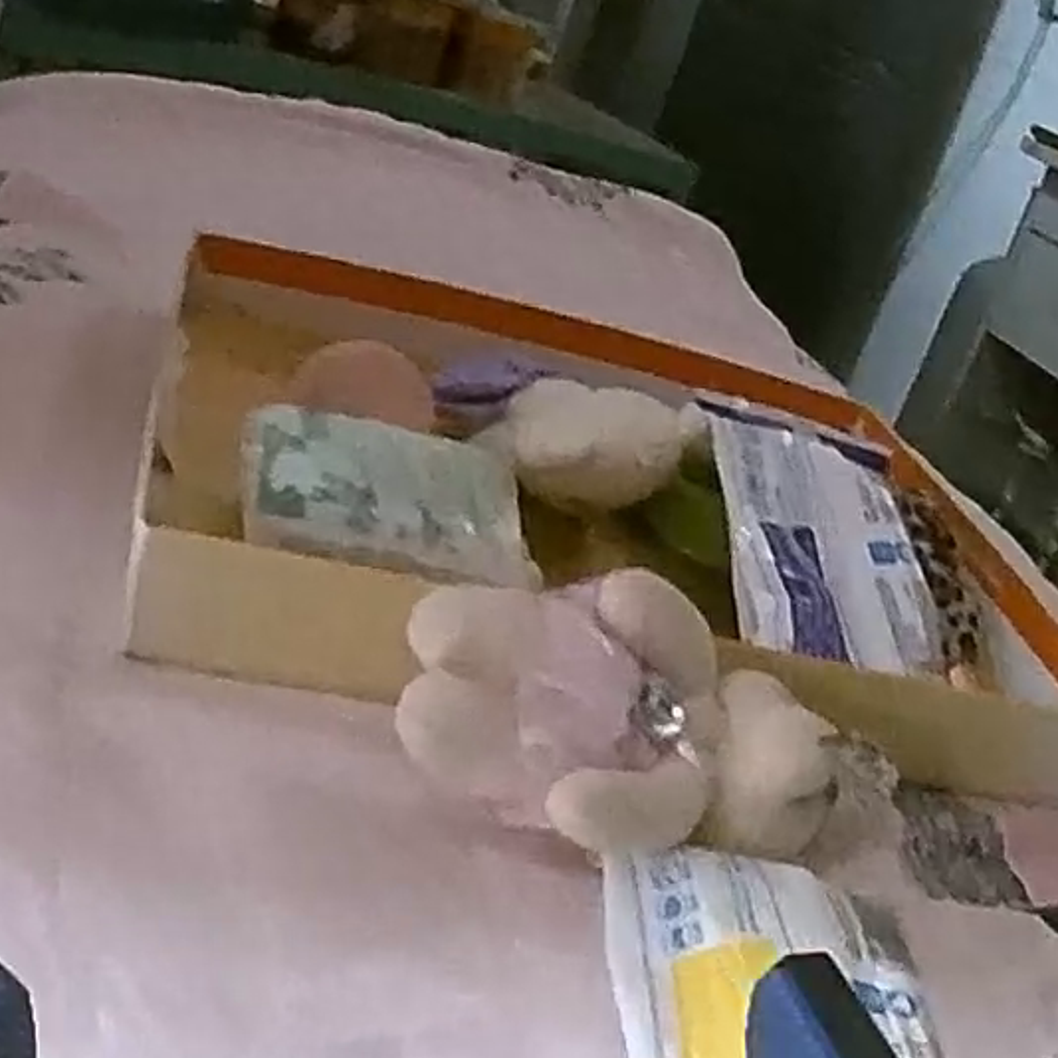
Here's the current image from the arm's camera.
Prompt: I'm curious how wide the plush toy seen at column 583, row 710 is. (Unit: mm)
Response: 59

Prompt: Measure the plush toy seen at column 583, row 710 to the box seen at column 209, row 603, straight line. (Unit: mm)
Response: 83

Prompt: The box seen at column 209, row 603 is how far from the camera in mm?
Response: 261

